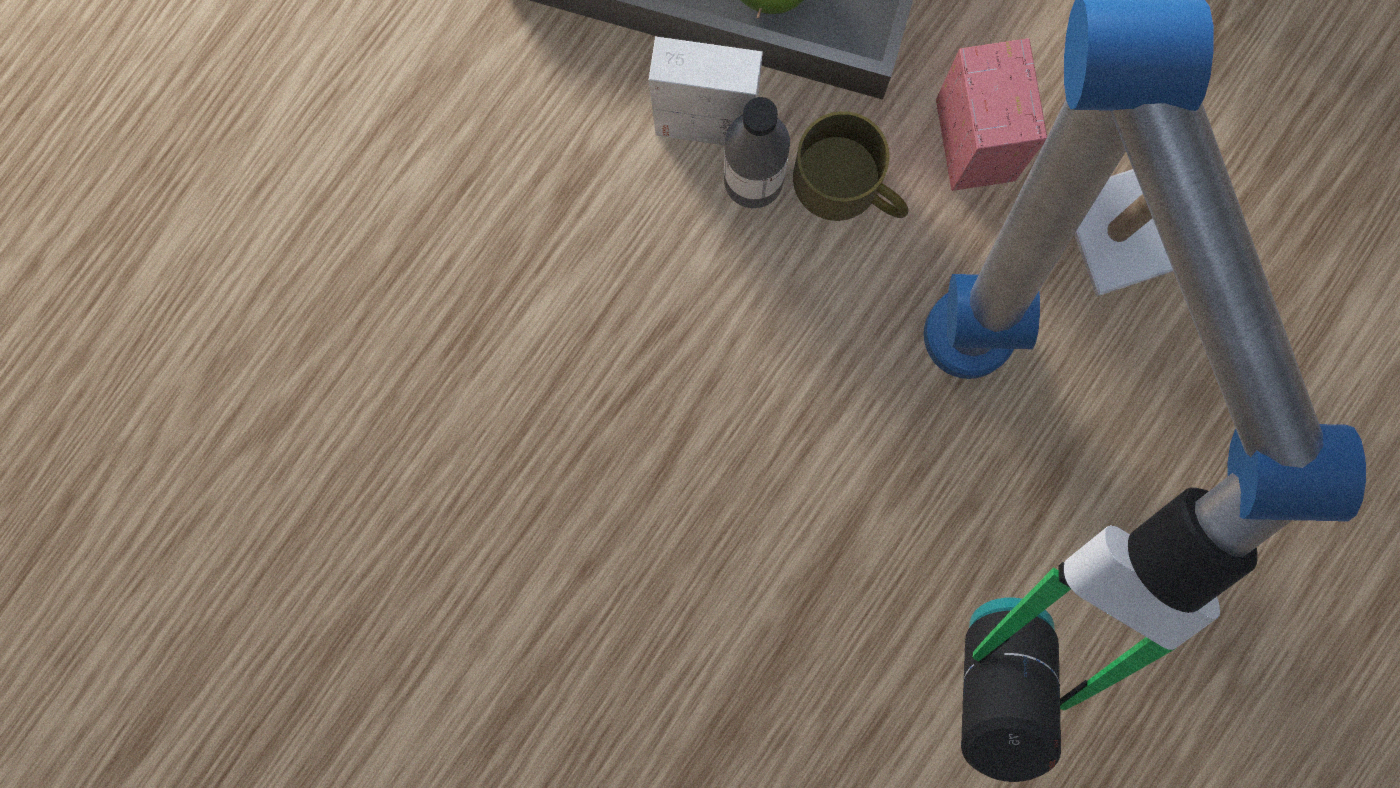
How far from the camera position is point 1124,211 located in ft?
5.082

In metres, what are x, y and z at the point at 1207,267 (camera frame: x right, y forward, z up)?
(0.319, 1.026, 0.079)

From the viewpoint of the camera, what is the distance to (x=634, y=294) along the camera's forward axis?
1.625m

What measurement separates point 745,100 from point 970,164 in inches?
8.84

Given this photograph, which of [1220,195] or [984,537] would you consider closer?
[1220,195]

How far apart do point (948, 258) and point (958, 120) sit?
150mm

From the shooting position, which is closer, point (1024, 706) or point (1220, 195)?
point (1220, 195)

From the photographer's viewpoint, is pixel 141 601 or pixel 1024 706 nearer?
pixel 1024 706

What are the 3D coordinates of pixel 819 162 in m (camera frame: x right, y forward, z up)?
(0.120, 1.634, 0.232)

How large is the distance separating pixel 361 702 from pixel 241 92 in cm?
62.3

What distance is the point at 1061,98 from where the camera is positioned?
1644mm

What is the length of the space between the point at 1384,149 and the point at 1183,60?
2.622 ft

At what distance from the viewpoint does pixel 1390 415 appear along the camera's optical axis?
5.267ft

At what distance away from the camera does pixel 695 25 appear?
62.49 inches

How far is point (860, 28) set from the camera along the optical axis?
1.651 m

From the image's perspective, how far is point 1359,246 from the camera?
1625mm

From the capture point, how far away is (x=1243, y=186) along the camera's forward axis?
5.355ft
